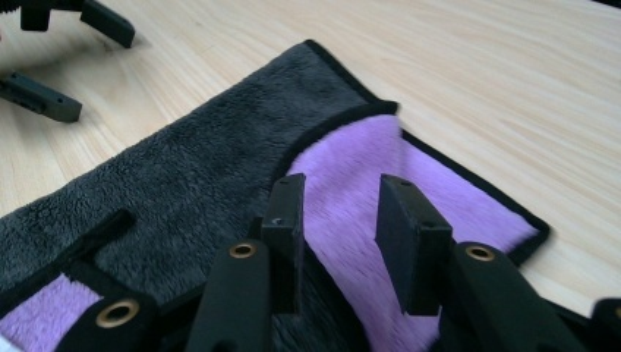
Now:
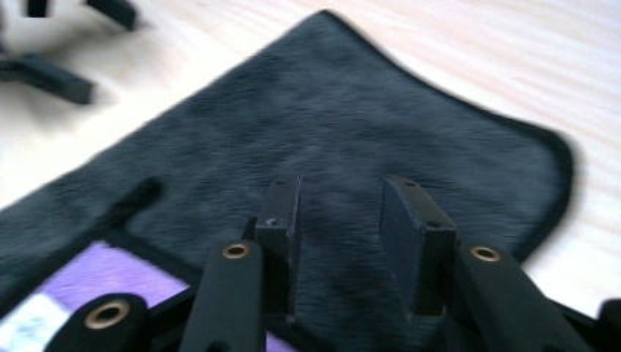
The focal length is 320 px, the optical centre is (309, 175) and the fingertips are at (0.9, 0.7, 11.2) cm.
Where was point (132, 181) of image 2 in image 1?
[105, 210]
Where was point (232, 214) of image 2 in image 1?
[202, 251]
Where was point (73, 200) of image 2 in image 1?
[46, 227]
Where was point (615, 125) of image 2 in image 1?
[597, 175]
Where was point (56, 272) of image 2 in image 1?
[18, 303]
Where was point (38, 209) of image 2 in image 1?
[11, 234]
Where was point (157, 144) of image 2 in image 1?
[135, 172]
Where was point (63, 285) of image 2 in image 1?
[22, 320]
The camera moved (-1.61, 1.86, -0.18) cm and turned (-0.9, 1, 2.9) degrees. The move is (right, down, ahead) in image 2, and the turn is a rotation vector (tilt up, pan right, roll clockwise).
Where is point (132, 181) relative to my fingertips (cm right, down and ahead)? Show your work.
Same point in image 1: (105, 210)
Lens distortion: small
Corrected for the turn = (105, 210) rotated by (0.9, -1, -2.9) degrees = (99, 216)
Disparity in y = 216 - 181 = 35 px
Pixels from centre = 216 - 175 = 41 px
Depth = (focal length · move down - pixels from centre · move ahead) / disparity = (320 · 1.86 - 41 · (-0.18)) / 35 = (595.2 - (-7.38)) / 35 = 602.58 / 35 = 17.2 cm
Right of the camera = (x - centre x) · depth / focal length = (132 - 309) · 17.2 / 320 = -9.5 cm
Down from the camera = (y - centre y) · depth / focal length = (181 - 175) · 17.2 / 320 = 0.3 cm
From the fingertips = (right, down, depth) - fingertips = (-9.5, 0.3, 17.2) - (0.9, 0.7, 11.2) = (-10.4, -0.4, 6.0) cm
Would the fingertips close on that exact spot? no
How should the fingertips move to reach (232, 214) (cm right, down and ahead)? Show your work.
Same point in image 1: (202, 251)
Lens distortion: small
Corrected for the turn = (202, 251) rotated by (0.9, -1, -2.9) degrees = (200, 252)
Disparity in y = 252 - 214 = 38 px
Pixels from centre = 252 - 175 = 77 px
Depth = (focal length · move down - pixels from centre · move ahead) / disparity = (320 · 1.86 - 77 · (-0.18)) / 38 = (595.2 - (-13.86)) / 38 = 609.06 / 38 = 16.0 cm
Right of the camera = (x - centre x) · depth / focal length = (232 - 309) · 16.0 / 320 = -3.9 cm
Down from the camera = (y - centre y) · depth / focal length = (214 - 175) · 16.0 / 320 = 1.9 cm
From the fingertips = (right, down, depth) - fingertips = (-3.9, 1.9, 16.0) - (0.9, 0.7, 11.2) = (-4.8, 1.2, 4.8) cm
Would the fingertips close on that exact spot? no
